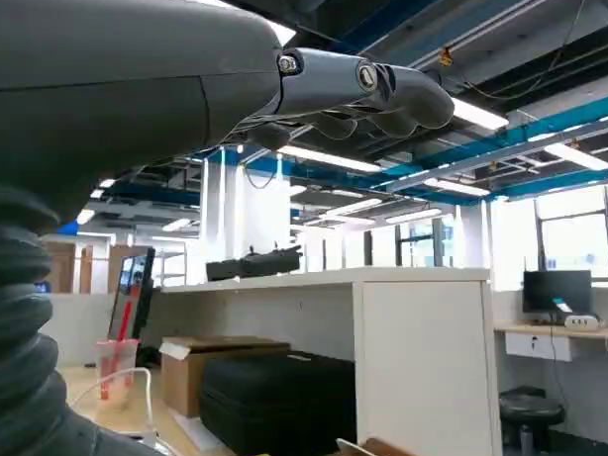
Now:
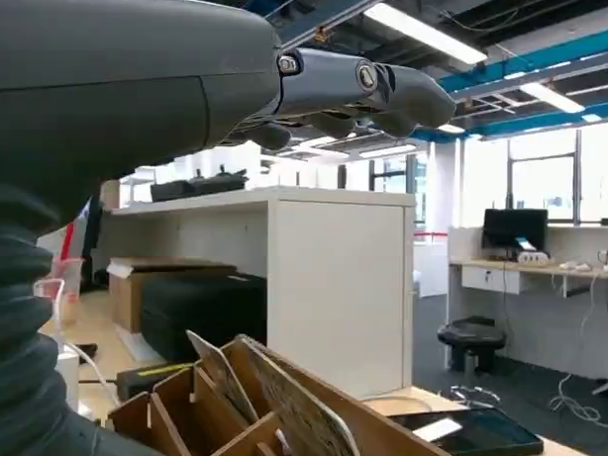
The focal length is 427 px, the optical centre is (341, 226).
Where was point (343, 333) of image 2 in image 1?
[431, 421]
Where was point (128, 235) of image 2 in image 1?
[171, 312]
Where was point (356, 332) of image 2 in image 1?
[444, 419]
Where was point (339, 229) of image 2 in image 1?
[421, 309]
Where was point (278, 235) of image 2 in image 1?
[365, 318]
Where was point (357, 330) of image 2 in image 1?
[445, 417]
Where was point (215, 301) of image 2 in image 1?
[285, 385]
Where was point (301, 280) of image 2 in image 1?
[388, 364]
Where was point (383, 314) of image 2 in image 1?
[469, 397]
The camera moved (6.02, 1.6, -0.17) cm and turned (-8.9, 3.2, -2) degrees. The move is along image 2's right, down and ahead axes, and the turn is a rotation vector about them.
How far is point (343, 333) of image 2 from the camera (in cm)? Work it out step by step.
Same point in image 1: (431, 421)
Lens distortion: small
With the camera's turn undone = (431, 421) rotated by (8.9, -3.2, 2) degrees = (397, 347)
Parallax in x = 397 - 343 = 54 px
Pixels from centre = 397 - 341 = 56 px
Depth = (focal length * move right - pixels from centre * move ahead) / parallax = (427 * 6.02 - 56 * (-0.17)) / 54 = (2570.54 - (-9.52)) / 54 = 2580.06 / 54 = 47.8 cm
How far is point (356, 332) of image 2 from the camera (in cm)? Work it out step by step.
Same point in image 1: (444, 419)
Lens distortion: small
With the camera's turn undone = (444, 419) rotated by (8.9, -3.2, 2) degrees = (409, 345)
Parallax in x = 409 - 356 = 53 px
Pixels from centre = 409 - 341 = 68 px
Depth = (focal length * move right - pixels from centre * move ahead) / parallax = (427 * 6.02 - 68 * (-0.17)) / 53 = (2570.54 - (-11.56)) / 53 = 2582.1 / 53 = 48.7 cm
